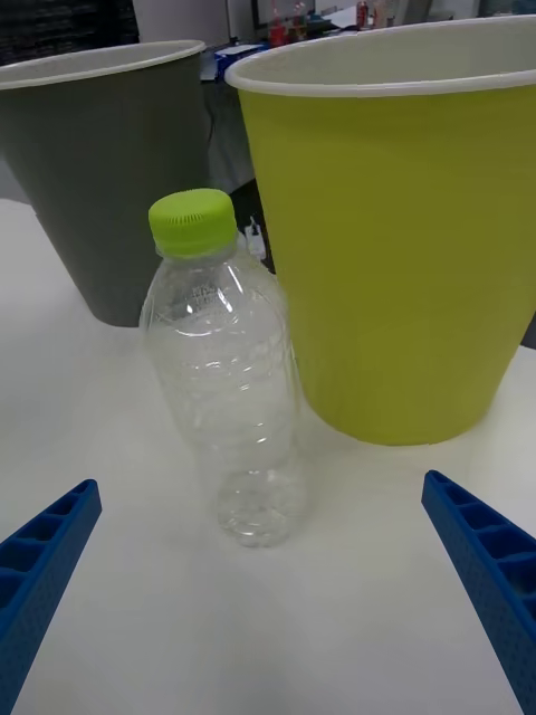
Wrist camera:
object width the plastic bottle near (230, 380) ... 5.8 cm.
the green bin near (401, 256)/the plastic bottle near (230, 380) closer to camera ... The plastic bottle.
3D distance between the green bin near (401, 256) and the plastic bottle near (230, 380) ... 10.0 cm.
